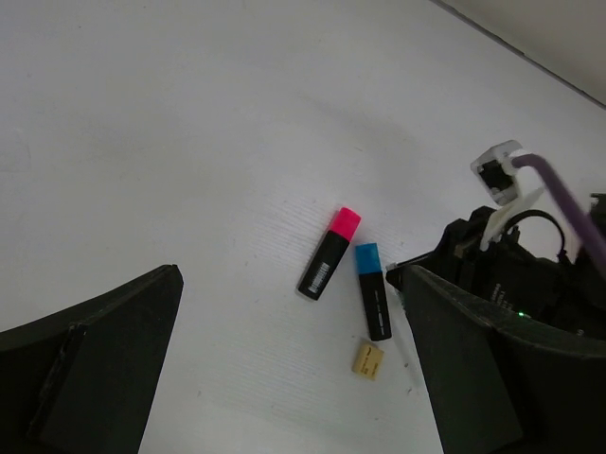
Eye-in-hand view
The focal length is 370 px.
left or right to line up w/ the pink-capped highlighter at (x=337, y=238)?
Right.

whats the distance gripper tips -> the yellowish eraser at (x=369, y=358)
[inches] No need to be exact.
11 in.

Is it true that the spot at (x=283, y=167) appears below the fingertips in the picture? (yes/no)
No.

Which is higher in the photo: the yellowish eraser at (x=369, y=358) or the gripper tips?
The gripper tips.

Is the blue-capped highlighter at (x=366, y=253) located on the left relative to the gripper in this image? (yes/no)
No.

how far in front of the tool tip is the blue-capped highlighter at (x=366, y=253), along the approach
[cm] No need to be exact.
15 cm.

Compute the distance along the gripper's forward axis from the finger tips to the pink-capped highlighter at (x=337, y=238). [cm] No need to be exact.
16 cm.

